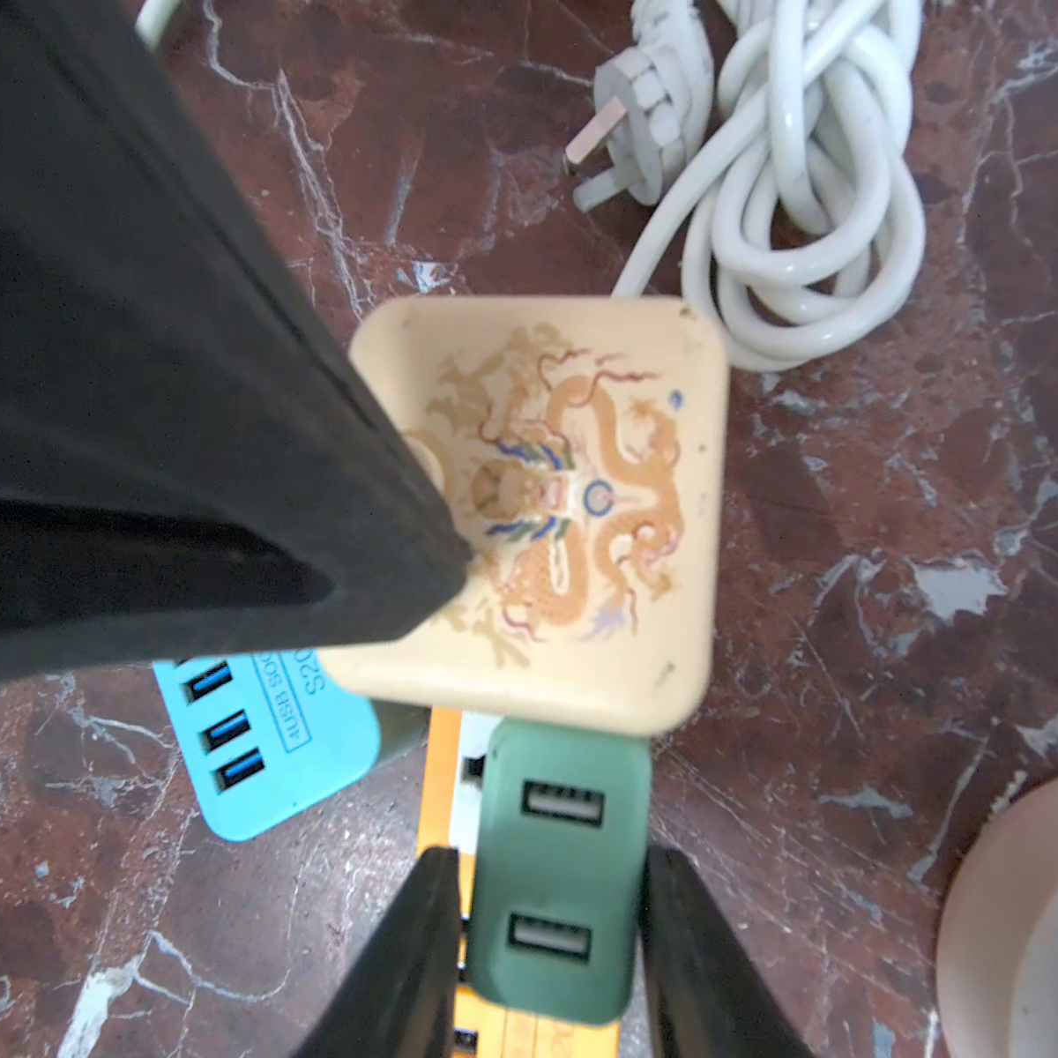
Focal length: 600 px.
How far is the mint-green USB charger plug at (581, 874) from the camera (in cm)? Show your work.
Physical span ≈ 2.4 cm
Endpoints: (475, 863), (642, 881)
Span in pixels = √((642 - 475)² + (881 - 863)²) = 168 px
Depth = focal length × physical span / span in pixels = 600 × 2.4 / 168 = 8.6 cm
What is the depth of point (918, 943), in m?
0.148
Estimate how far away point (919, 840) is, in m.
0.150
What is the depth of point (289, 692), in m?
0.145
